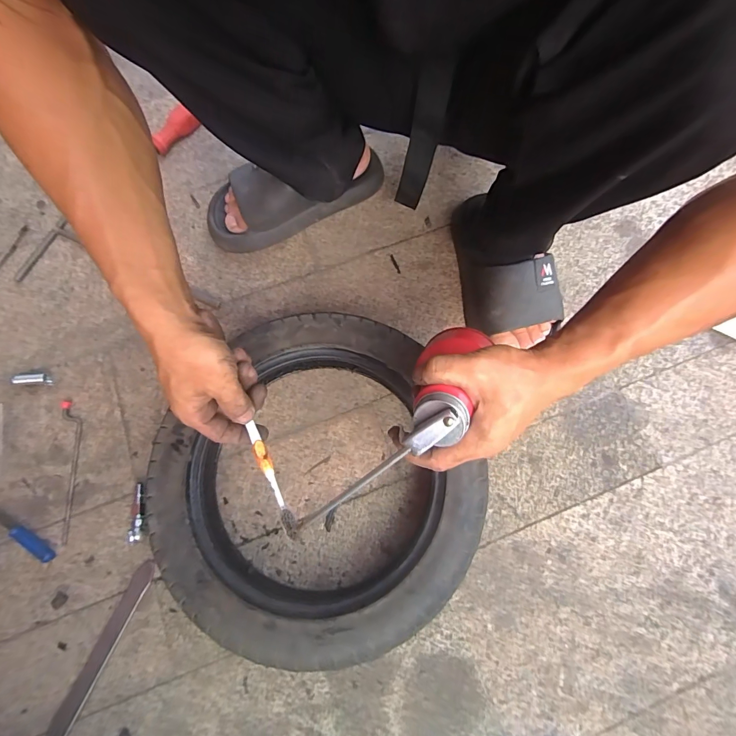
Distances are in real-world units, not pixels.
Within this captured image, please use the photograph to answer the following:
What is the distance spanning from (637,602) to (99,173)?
639 mm

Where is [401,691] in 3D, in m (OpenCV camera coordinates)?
(0.035, 0.338, 0.399)

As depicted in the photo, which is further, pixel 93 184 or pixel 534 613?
pixel 534 613

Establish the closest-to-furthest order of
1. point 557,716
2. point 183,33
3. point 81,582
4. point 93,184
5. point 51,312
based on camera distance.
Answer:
point 183,33
point 93,184
point 557,716
point 81,582
point 51,312

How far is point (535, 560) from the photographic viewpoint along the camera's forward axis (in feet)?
1.42

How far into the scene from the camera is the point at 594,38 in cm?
17.6

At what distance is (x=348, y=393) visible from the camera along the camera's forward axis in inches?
19.28

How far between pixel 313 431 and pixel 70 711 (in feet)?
1.22

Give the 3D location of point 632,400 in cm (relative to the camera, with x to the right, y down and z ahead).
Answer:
(33.0, 4.0, 47.7)

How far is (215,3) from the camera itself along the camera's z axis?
205 millimetres

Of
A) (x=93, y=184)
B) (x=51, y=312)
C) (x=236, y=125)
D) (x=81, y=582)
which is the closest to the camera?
(x=93, y=184)

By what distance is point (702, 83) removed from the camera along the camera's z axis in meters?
0.15

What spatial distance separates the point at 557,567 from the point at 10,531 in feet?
2.04

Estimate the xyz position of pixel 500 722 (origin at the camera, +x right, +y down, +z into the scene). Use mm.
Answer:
(135, 363, 391)

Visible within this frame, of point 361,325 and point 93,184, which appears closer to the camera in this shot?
point 93,184

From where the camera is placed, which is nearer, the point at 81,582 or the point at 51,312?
the point at 81,582

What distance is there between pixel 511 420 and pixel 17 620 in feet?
1.84

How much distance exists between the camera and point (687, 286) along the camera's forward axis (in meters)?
0.24

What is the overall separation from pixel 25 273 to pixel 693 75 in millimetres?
725

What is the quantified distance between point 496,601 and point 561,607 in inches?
2.78

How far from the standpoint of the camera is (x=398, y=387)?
1.425 ft

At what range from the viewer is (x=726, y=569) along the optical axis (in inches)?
16.68

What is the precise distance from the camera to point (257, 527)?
44.6 centimetres
